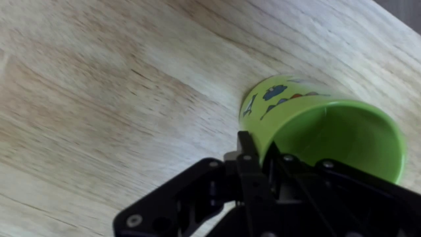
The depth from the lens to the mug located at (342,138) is 19.7 cm.
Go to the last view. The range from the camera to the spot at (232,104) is 22.8 cm.
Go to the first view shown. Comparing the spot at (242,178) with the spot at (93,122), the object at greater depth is the spot at (93,122).
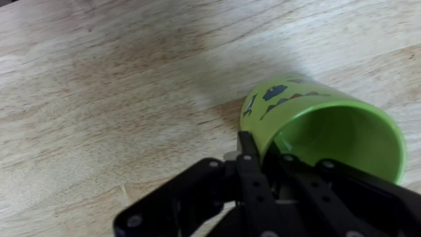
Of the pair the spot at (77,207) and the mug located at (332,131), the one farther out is the spot at (77,207).
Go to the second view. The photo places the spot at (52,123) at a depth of 23.7 cm.
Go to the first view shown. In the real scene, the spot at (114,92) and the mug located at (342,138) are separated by 20.2 cm, point to point.
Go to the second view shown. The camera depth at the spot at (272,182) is 13.5 cm.
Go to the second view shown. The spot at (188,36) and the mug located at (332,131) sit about 14.9 cm from each other.
